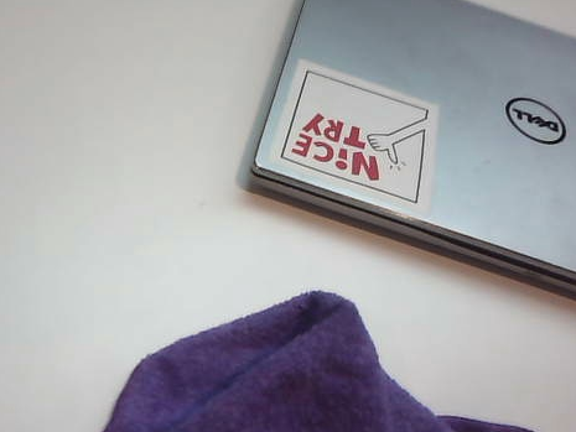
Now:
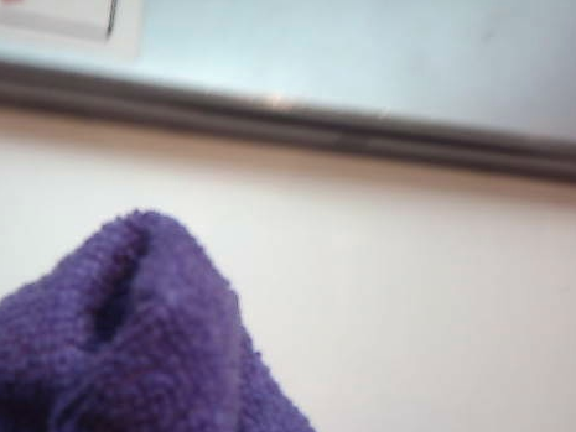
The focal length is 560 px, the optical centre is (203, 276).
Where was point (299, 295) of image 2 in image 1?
[495, 347]
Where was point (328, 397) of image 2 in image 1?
[509, 401]
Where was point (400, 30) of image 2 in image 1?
[563, 225]
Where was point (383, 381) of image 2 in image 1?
[540, 402]
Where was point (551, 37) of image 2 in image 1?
out of view
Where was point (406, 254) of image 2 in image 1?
[556, 342]
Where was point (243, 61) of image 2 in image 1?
[479, 225]
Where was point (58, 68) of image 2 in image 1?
[392, 212]
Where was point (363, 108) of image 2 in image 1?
[541, 259]
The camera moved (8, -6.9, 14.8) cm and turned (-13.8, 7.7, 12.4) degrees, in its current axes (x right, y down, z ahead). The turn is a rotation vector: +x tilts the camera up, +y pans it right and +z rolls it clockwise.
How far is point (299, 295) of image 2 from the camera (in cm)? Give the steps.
In image 1: (495, 347)
Lens distortion: small
Corrected for the turn = (495, 347) rotated by (13.8, -7.7, -12.4) degrees = (402, 158)
Disparity in y = 158 − 295 = -137 px
Pixels from centre = 158 − 276 = -118 px
Depth = (focal length × move down − pixels from centre × move ahead) ÷ disparity = (560 × (-6.9) − (-118) × 14.8) ÷ (-137) = (-3864 − (-1746.4)) ÷ (-137) = -2117.6 ÷ (-137) = 15.5 cm
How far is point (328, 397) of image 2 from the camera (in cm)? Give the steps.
In image 1: (509, 401)
Lens distortion: small
Corrected for the turn = (509, 401) rotated by (13.8, -7.7, -12.4) degrees = (419, 206)
Disparity in y = 206 − 397 = -191 px
Pixels from centre = 206 − 276 = -70 px
Depth = (focal length × move down − pixels from centre × move ahead) ÷ disparity = (560 × (-6.9) − (-70) × 14.8) ÷ (-191) = (-3864 − (-1036)) ÷ (-191) = -2828 ÷ (-191) = 14.8 cm
